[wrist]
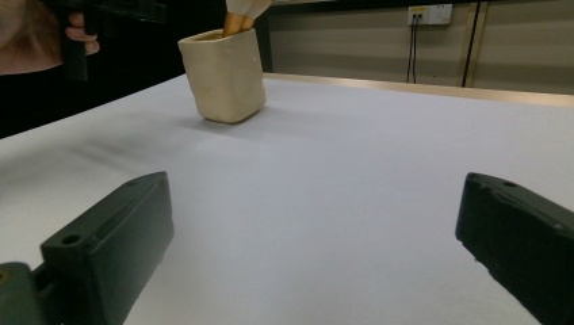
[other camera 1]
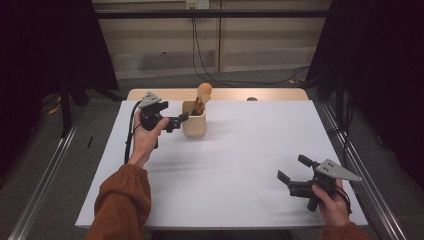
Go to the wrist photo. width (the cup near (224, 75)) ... 9.8 cm
